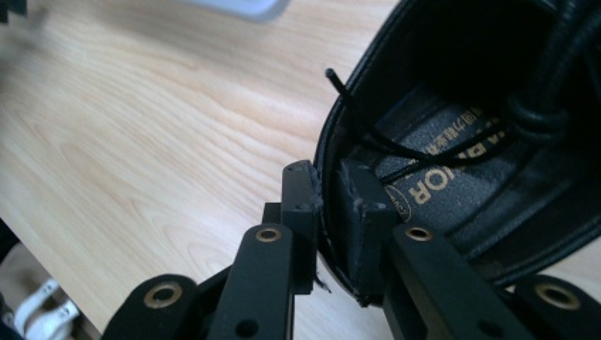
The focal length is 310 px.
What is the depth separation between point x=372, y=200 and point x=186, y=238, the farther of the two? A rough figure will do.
Point x=186, y=238 is farther by 16 cm.
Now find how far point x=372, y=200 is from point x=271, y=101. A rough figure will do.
Roughly 15 cm.
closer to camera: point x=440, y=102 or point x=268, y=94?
Point x=440, y=102 is the nearer one.
